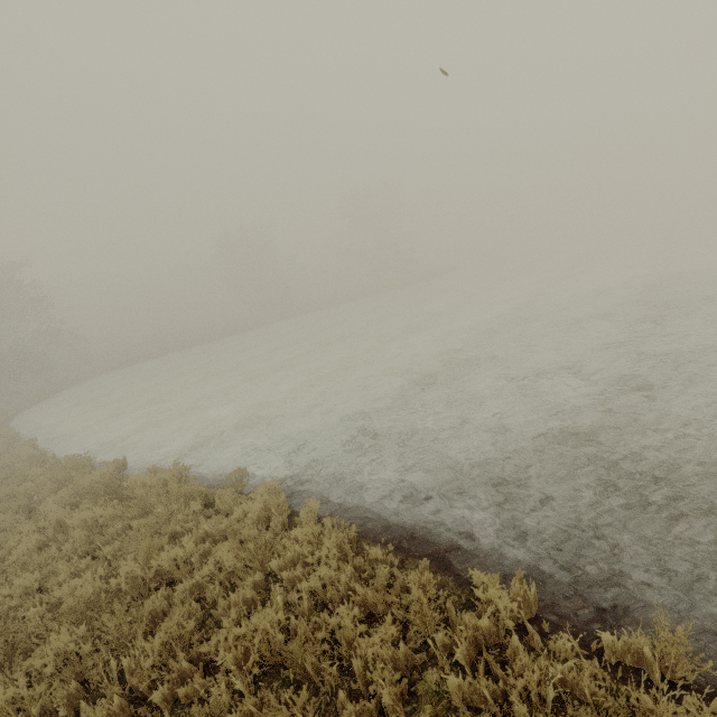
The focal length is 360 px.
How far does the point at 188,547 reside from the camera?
532 cm

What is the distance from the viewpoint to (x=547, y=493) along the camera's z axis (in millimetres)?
5273

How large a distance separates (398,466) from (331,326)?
994 inches

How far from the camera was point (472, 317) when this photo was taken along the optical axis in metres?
18.9

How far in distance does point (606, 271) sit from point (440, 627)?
24345 millimetres

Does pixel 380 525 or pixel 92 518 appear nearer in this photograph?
pixel 380 525

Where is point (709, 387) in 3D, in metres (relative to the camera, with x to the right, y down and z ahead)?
(6.69, 0.54, 6.83)

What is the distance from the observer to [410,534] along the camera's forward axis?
5105mm

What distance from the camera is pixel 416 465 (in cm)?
688

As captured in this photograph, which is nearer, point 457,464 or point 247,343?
point 457,464

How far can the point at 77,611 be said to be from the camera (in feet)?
15.2

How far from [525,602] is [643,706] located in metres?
1.20

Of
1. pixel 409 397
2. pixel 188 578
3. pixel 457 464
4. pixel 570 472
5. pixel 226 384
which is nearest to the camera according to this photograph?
pixel 188 578

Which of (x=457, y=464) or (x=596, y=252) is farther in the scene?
(x=596, y=252)

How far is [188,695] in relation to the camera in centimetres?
366

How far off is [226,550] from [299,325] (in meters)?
33.3

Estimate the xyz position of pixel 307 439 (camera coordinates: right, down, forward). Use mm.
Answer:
(-1339, 2133, 9414)

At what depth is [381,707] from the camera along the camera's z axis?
3191 mm

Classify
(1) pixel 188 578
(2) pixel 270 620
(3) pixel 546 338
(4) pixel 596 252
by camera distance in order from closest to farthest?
1. (2) pixel 270 620
2. (1) pixel 188 578
3. (3) pixel 546 338
4. (4) pixel 596 252

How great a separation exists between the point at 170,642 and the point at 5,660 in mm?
2564

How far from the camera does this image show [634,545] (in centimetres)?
416

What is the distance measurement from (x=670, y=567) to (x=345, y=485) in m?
4.67
